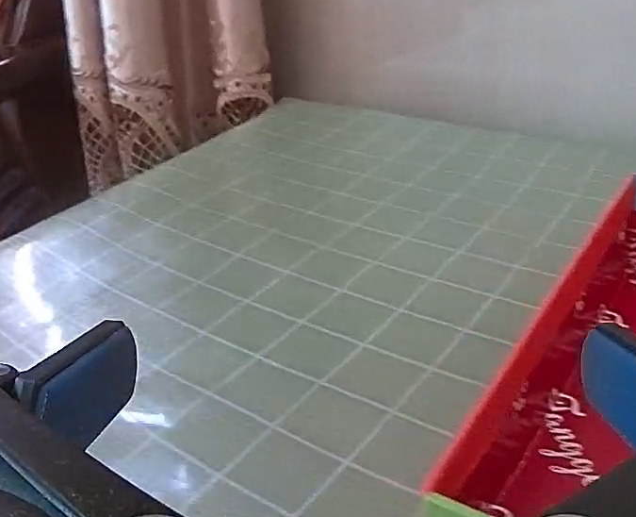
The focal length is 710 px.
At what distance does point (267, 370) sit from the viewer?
0.316 meters

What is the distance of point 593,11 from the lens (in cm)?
49.7

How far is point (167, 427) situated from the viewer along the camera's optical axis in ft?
0.936

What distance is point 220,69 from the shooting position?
674 millimetres

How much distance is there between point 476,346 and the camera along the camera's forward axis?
31.7cm

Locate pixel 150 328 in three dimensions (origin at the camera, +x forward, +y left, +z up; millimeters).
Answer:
(349, 85, -37)

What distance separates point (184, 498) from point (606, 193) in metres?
0.328

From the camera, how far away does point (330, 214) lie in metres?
0.446

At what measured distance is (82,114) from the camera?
681 millimetres

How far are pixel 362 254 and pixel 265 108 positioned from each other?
0.332m

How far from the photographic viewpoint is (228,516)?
0.795 feet

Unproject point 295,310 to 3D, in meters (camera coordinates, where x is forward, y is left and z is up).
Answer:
(0.355, 0.011, -0.026)

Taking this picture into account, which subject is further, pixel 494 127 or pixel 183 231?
pixel 494 127

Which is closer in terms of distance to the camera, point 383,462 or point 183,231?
point 383,462

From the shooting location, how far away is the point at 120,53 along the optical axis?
0.631m

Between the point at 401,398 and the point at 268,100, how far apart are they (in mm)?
460

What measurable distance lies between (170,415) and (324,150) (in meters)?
0.299

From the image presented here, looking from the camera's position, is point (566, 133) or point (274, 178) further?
point (566, 133)

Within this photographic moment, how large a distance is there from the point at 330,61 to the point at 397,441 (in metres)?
0.485

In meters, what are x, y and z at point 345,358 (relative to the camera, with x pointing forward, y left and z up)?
(0.320, -0.012, -0.046)

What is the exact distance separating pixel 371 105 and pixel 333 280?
1.093 ft

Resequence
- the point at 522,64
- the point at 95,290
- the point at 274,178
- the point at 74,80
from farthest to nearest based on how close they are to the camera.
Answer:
the point at 74,80 → the point at 522,64 → the point at 274,178 → the point at 95,290

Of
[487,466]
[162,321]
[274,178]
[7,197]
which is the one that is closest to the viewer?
[487,466]
